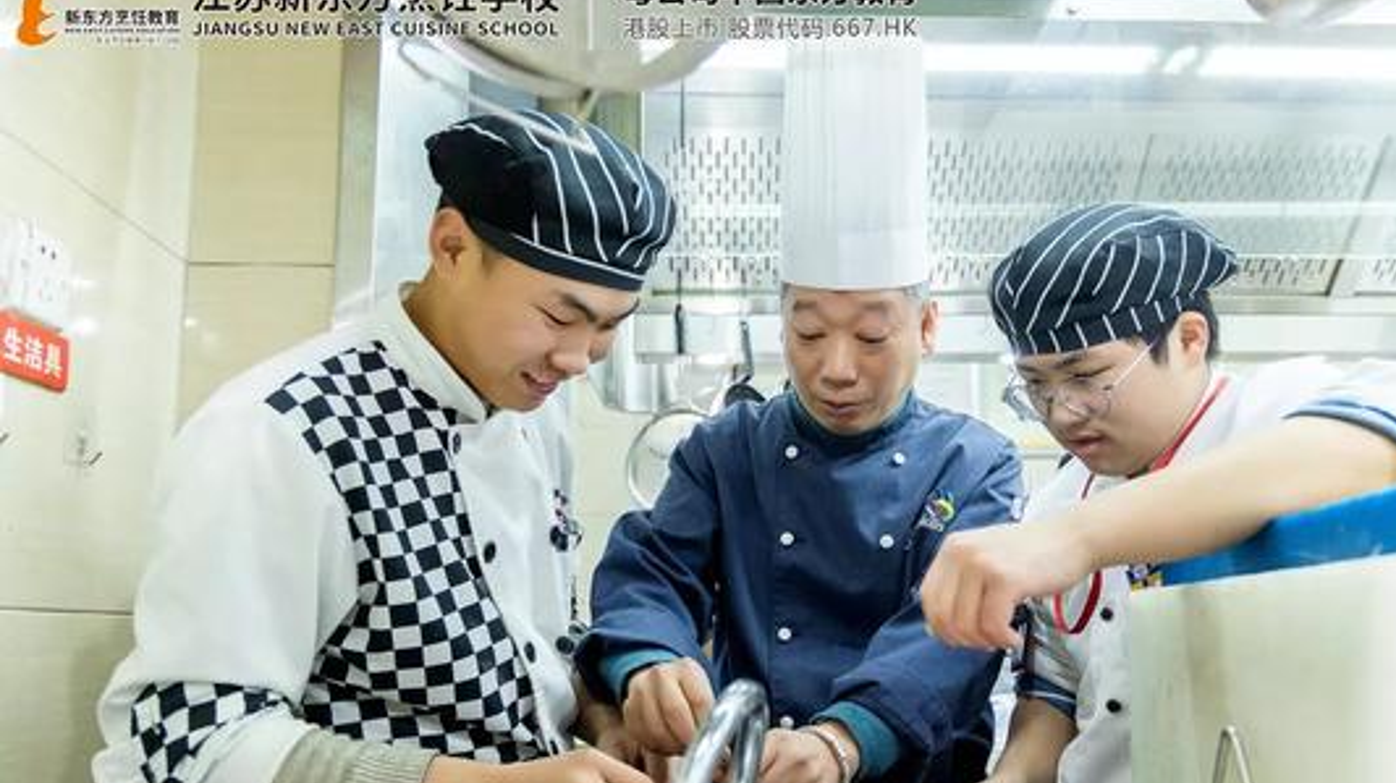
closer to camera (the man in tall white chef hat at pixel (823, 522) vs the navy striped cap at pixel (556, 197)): the navy striped cap
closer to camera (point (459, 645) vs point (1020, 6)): point (459, 645)
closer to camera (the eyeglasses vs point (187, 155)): the eyeglasses
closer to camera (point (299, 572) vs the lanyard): point (299, 572)
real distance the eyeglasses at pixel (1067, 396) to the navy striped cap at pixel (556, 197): 1.8 feet
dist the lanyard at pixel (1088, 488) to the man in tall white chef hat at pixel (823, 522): 1.0 feet
